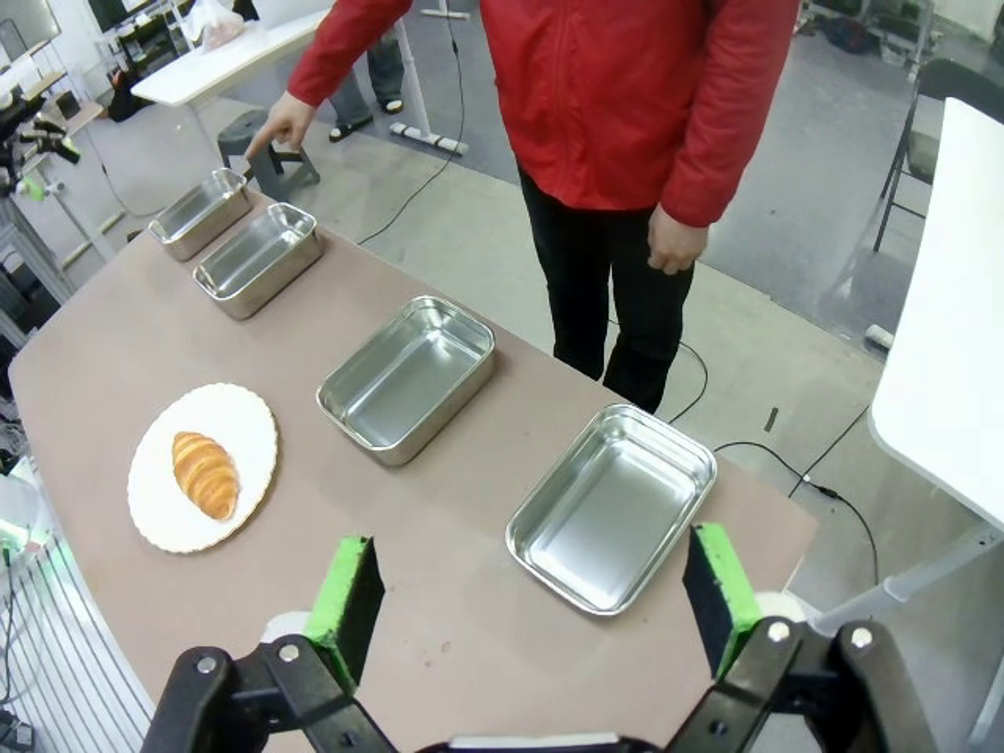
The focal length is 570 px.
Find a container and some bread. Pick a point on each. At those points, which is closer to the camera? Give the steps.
Container: pixel (405, 383), depth ≈ 64.9 cm
Bread: pixel (204, 466), depth ≈ 56.5 cm
Depths: 56.5 < 64.9
Answer: bread
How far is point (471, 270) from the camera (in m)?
2.037
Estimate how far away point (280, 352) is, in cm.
70.5
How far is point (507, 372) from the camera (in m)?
0.640
